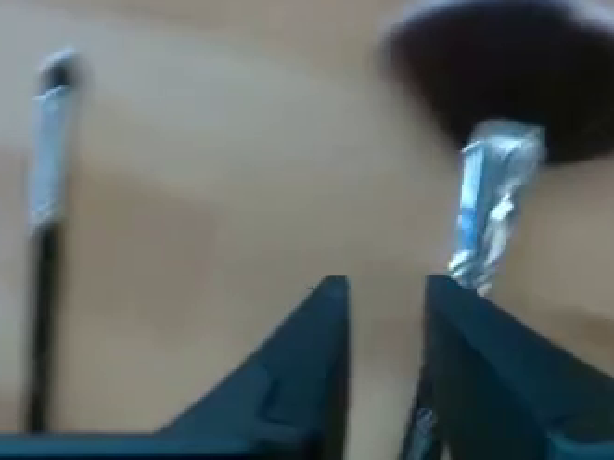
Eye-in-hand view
* **the spot at pixel (455,418)–the spot at pixel (338,184) distance (inches):** 4
* **farther from viewpoint the spot at pixel (613,286) vs the spot at pixel (130,188):** spot at pixel (130,188)
* **the spot at pixel (587,271) depth (inches):** 6
* **the spot at pixel (130,188) → the spot at pixel (613,286) length (inches):** 6
* **lens-to-spot at pixel (455,418) distance (inches):** 3
